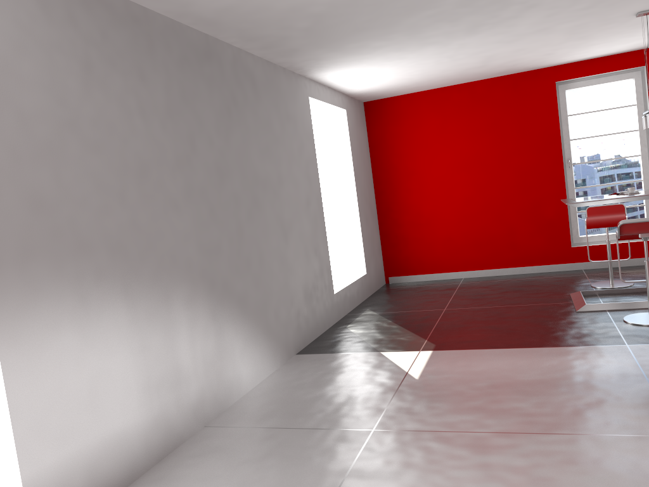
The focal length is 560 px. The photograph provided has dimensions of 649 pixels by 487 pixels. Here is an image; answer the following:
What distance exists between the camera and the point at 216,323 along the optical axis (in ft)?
12.4

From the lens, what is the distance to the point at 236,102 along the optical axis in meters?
4.35

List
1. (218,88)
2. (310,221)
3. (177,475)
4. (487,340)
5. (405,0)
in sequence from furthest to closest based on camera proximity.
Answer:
(310,221), (487,340), (218,88), (405,0), (177,475)

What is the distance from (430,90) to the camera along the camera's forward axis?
7592 millimetres

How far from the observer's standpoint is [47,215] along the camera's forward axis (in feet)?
8.36

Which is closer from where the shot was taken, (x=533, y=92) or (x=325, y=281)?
(x=325, y=281)

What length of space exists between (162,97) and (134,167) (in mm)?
568

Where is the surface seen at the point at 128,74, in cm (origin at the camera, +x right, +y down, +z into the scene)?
(-111, -95, 317)

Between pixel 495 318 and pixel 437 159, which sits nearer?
pixel 495 318

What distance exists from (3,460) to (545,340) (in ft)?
12.1

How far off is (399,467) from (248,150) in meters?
2.71

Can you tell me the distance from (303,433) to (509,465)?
1175mm

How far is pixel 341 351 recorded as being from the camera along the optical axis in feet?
15.9

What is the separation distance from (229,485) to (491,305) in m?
3.86

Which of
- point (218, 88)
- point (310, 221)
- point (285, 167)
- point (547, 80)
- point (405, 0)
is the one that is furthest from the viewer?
point (547, 80)

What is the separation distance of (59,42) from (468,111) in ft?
18.9

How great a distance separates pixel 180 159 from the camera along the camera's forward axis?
3575mm

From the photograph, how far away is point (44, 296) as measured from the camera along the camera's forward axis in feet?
8.16

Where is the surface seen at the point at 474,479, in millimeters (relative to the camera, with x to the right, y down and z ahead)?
(668, 1049, 2503)

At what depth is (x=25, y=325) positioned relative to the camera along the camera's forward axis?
2.38 meters

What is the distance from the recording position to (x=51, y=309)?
8.26 feet

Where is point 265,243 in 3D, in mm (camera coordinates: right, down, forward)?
(-484, -3, 4592)

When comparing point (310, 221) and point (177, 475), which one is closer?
point (177, 475)
